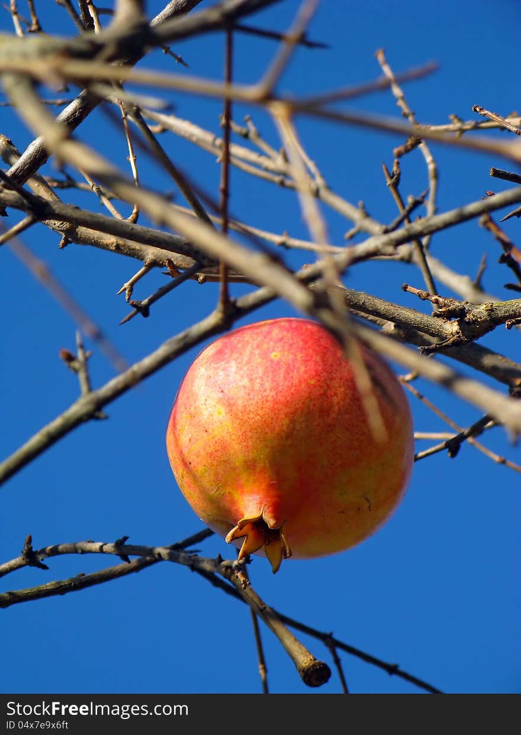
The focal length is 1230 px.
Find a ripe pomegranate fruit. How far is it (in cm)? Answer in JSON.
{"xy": [288, 442], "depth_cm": 42.2}
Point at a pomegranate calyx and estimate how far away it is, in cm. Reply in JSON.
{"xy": [260, 540], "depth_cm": 43.8}
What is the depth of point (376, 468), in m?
0.43
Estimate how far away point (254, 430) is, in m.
0.42
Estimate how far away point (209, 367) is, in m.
0.44
